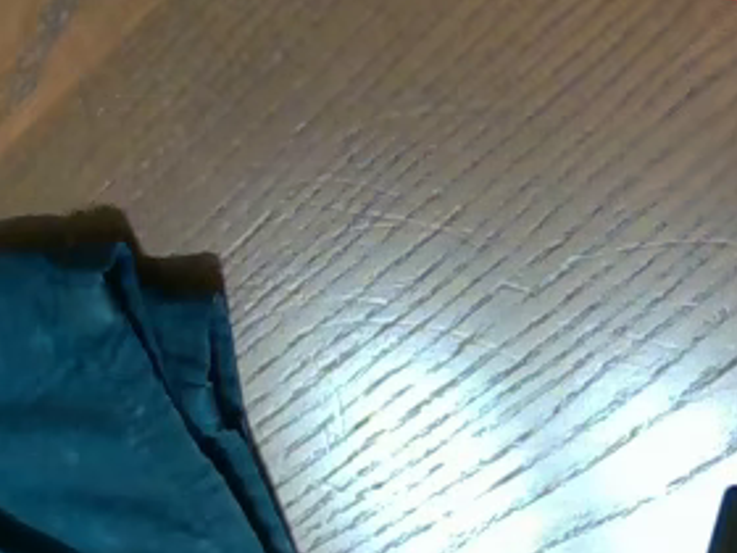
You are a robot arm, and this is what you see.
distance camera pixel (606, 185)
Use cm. 19.0 centimeters
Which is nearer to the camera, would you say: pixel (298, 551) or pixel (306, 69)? pixel (306, 69)
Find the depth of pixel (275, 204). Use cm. 19.5 centimeters
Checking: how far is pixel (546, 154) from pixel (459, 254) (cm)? 2.9 centimeters
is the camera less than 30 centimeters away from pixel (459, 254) yes
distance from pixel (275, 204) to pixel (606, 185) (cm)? 7.3 centimeters
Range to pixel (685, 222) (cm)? 19.2 centimeters
